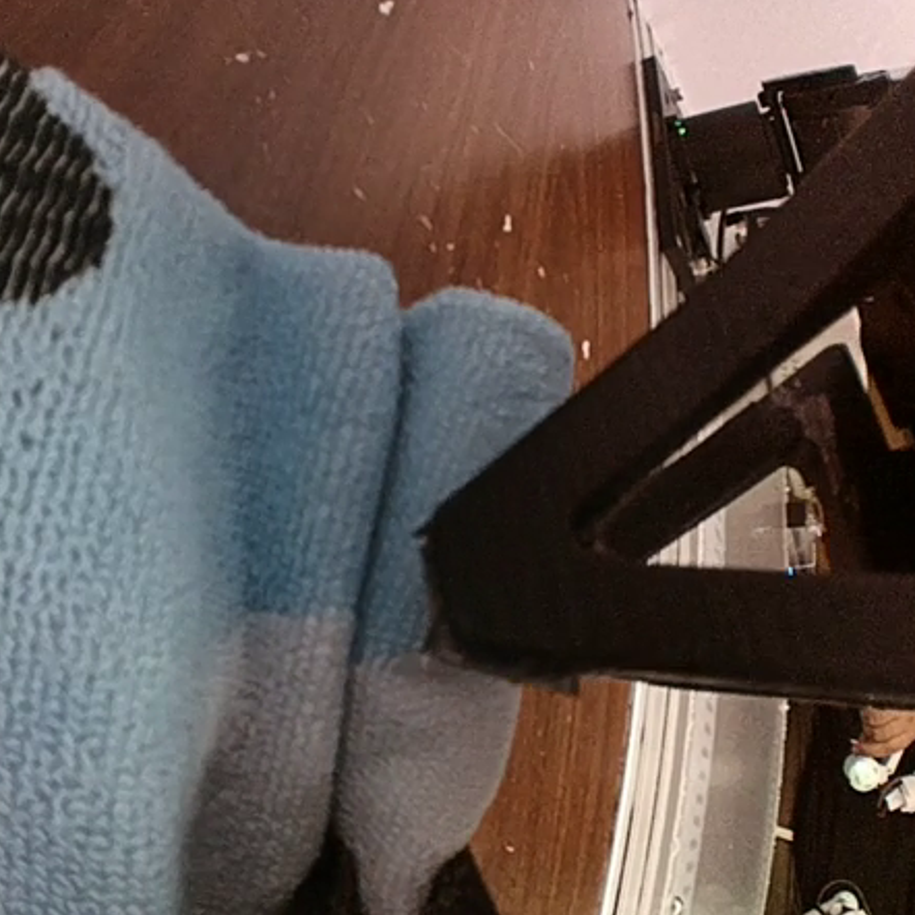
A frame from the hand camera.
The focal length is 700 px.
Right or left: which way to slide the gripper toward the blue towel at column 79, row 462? Confirmed: left.
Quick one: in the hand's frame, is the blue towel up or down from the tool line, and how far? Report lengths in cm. Moving 6.6 cm up aligns it.
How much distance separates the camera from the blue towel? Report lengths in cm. It's 5.8 cm away.
